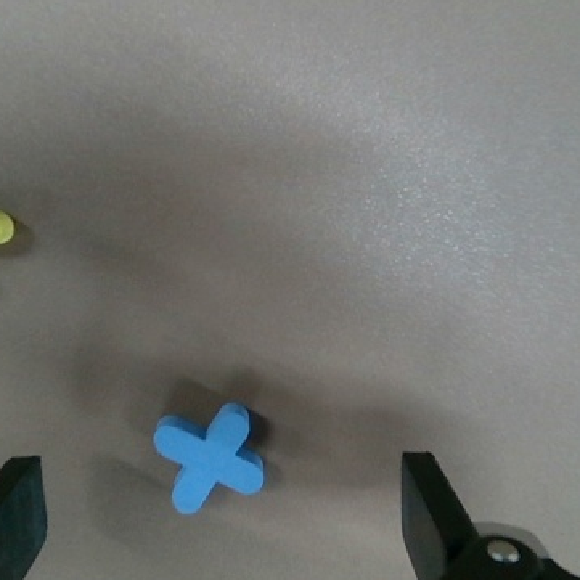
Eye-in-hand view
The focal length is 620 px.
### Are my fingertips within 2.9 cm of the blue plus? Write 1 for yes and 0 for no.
1

